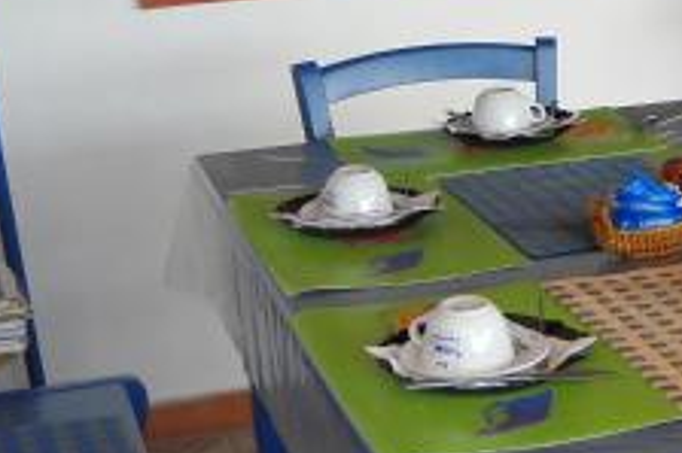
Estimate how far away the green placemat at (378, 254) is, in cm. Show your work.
Edges: (252, 243), (512, 247)
Physical size ≈ 28.9 cm
Apparent size = √((512 - 252)² + (247 - 243)²) = 260 px
Focal length ≈ 1870 px
Distance = focal length × physical size / apparent size = 1870 × 28.9 / 260 = 207.9 cm
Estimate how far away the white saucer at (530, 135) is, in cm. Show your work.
Edges: (442, 126), (574, 125)
Physical size ≈ 18.3 cm
Apparent size = √((574 - 442)² + (126 - 125)²) = 132 px
Distance = focal length × physical size / apparent size = 1870 × 18.3 / 132 = 259.2 cm
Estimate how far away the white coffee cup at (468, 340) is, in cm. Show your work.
Edges: (409, 335), (512, 335)
Physical size ≈ 9.1 cm
Apparent size = 512 - 409 = 103 px
Distance = focal length × physical size / apparent size = 1870 × 9.1 / 103 = 165.2 cm
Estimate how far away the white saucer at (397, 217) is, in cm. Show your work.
Edges: (272, 215), (439, 204)
Physical size ≈ 19.3 cm
Apparent size = √((439 - 272)² + (215 - 204)²) = 167 px
Distance = focal length × physical size / apparent size = 1870 × 19.3 / 167 = 216.1 cm
